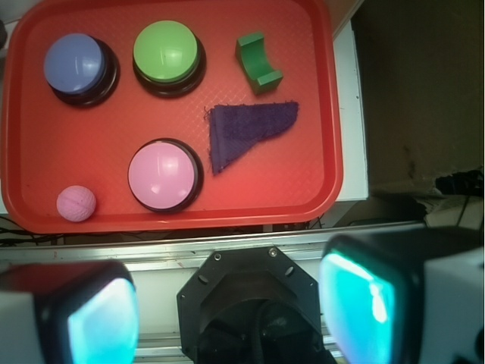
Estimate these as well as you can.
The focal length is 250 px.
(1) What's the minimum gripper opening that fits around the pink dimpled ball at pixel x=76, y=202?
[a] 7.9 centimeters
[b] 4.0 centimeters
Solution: [b] 4.0 centimeters
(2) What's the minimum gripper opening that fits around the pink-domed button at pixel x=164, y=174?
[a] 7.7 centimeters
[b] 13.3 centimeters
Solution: [a] 7.7 centimeters
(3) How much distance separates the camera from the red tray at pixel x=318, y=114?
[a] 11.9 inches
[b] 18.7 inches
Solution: [a] 11.9 inches
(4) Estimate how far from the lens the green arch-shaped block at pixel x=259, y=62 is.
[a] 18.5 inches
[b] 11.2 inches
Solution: [b] 11.2 inches
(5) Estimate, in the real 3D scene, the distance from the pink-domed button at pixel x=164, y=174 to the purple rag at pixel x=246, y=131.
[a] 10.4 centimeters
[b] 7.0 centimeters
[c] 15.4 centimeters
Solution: [a] 10.4 centimeters
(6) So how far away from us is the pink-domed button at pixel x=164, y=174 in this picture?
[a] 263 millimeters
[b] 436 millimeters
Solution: [a] 263 millimeters
